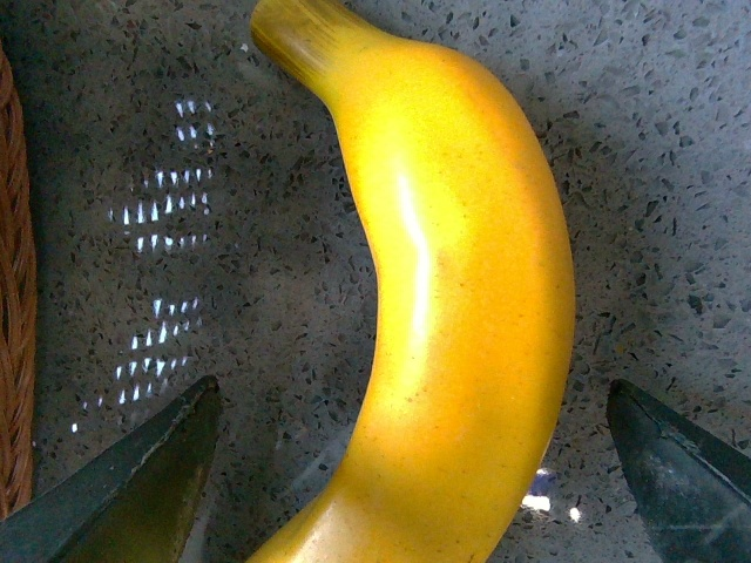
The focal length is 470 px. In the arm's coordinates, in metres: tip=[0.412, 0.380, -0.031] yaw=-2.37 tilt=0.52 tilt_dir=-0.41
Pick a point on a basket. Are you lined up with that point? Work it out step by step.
Basket: pixel (17, 237)
Where the gripper would land: (412, 391)
Offset right in the image: about -0.105 m
Offset up in the image: about 0.032 m
Image right, in the arm's axes = (cos(yaw), sin(yaw)) = (cos(-2.37), sin(-2.37)) = (-0.717, -0.697)
Image up, in the arm's axes = (-sin(yaw), cos(yaw)) = (0.697, -0.717)
Move = offset right * image right + offset up * image up = -0.105 * (-0.717, -0.697) + 0.032 * (0.697, -0.717) = (0.098, 0.050) m
Target = tip + move = (0.412, 0.380) + (0.098, 0.050) = (0.510, 0.430) m
Length of the move = sqrt(0.098^2 + 0.050^2) = 0.110 m
Lined up (within 0.02 m)? 0.110 >= 0.02, so no
